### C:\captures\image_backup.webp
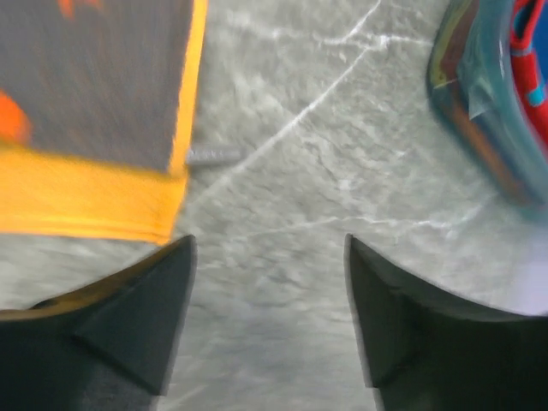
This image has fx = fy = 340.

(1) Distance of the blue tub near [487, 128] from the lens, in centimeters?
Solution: about 34.3 cm
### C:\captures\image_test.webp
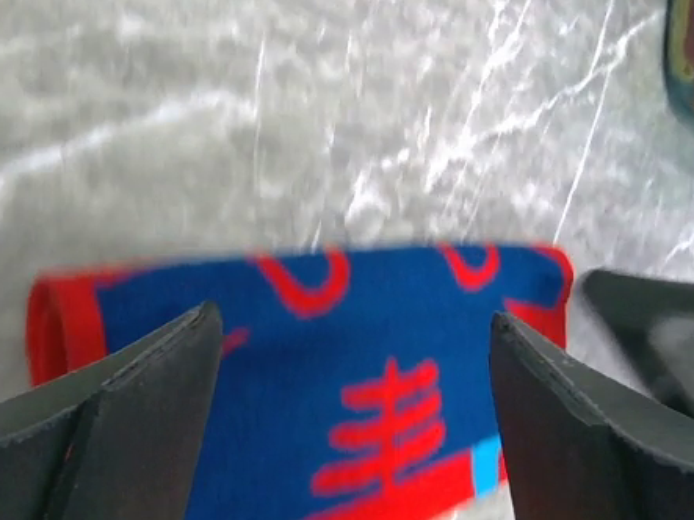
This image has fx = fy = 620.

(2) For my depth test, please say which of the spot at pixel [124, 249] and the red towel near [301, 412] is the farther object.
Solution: the red towel near [301, 412]
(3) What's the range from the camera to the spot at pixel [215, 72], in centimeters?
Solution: about 20.3 cm
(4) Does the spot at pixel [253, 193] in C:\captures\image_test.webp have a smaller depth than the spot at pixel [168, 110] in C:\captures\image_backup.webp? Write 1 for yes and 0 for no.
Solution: 0
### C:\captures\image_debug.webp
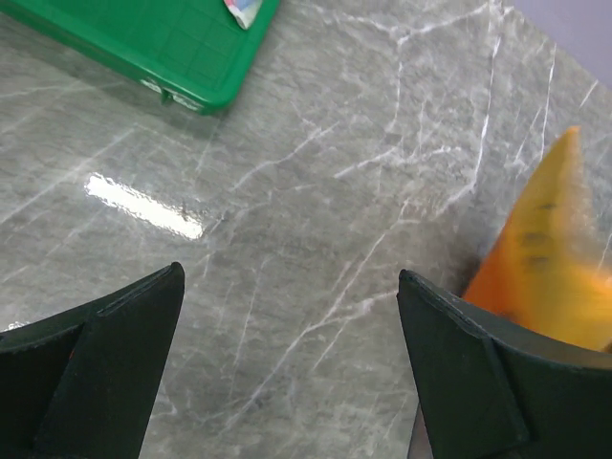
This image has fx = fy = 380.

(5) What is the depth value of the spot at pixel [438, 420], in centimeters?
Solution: about 10.5 cm
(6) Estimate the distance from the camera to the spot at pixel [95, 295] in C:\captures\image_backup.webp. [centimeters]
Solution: about 8.3 cm
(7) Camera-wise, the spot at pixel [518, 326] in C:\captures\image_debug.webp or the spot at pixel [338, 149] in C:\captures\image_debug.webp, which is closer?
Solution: the spot at pixel [518, 326] in C:\captures\image_debug.webp
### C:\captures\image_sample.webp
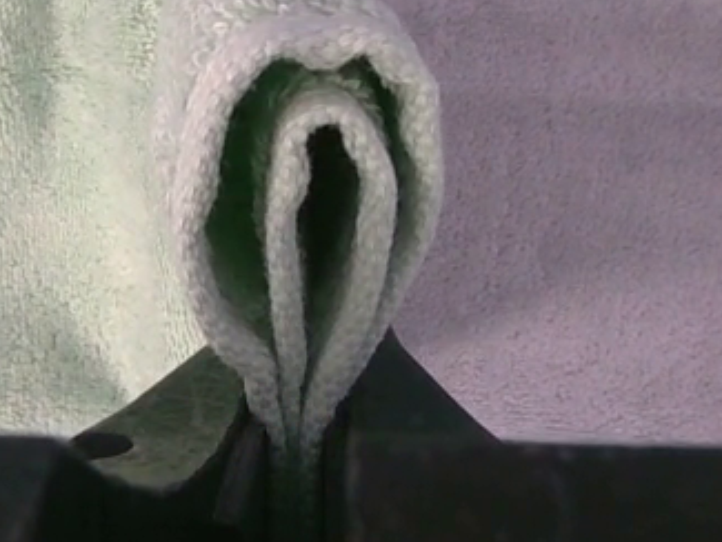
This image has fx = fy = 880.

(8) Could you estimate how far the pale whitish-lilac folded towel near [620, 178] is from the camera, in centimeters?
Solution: about 22.5 cm
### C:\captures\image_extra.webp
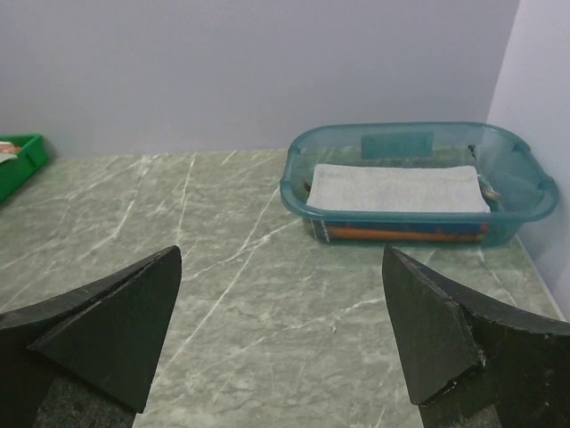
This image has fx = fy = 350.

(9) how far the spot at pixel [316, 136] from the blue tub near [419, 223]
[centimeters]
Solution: about 24.3 cm
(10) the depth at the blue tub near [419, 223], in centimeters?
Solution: about 47.1 cm
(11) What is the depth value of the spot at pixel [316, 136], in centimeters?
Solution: about 61.6 cm
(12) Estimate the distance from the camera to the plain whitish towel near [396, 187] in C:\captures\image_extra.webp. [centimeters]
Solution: about 54.4 cm
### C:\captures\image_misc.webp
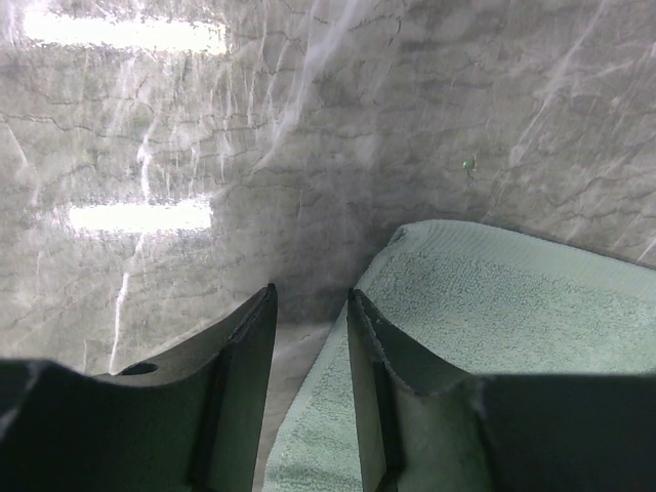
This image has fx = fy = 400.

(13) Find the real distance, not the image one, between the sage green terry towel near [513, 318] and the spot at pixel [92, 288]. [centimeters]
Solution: about 16.6 cm
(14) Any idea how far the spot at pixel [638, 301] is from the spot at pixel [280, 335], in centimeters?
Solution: about 15.6 cm
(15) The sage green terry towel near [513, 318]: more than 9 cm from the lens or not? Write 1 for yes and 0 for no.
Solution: 1
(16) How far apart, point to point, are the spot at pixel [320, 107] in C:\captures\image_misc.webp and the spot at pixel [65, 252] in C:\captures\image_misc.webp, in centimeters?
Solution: about 10.0 cm
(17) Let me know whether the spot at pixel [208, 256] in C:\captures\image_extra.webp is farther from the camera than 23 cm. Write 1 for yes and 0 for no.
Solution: 1
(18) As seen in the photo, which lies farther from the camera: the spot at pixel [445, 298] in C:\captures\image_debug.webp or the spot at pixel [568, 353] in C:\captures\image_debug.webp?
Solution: the spot at pixel [445, 298] in C:\captures\image_debug.webp
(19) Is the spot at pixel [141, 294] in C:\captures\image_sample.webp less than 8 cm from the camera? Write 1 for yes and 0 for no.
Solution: 0
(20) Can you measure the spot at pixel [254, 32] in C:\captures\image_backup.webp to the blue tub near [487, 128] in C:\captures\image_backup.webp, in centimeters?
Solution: about 25.9 cm
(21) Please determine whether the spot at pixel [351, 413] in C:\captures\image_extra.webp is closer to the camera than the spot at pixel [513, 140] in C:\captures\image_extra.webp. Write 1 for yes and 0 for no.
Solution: 1
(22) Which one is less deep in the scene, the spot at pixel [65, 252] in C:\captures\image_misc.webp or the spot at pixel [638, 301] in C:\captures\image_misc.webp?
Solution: the spot at pixel [65, 252] in C:\captures\image_misc.webp
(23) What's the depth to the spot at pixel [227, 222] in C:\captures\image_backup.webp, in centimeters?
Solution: about 22.7 cm
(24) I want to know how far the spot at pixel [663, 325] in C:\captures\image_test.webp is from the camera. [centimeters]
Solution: about 26.5 cm
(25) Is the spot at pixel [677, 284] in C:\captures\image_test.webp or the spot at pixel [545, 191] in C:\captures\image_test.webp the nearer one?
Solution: the spot at pixel [677, 284] in C:\captures\image_test.webp
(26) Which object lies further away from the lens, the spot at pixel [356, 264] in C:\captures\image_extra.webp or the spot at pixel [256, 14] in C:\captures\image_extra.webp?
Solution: the spot at pixel [256, 14] in C:\captures\image_extra.webp
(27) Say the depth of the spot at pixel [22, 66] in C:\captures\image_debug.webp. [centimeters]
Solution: about 28.4 cm
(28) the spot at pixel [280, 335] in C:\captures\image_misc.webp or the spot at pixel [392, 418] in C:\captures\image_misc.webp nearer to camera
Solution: the spot at pixel [392, 418] in C:\captures\image_misc.webp
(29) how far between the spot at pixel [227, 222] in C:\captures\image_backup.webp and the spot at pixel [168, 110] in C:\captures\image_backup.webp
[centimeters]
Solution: about 8.2 cm
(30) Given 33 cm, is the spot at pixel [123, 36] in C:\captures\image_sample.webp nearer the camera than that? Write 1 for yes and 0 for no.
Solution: 1
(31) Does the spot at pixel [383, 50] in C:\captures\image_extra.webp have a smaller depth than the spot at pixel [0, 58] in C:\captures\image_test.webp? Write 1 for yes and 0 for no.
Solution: 0
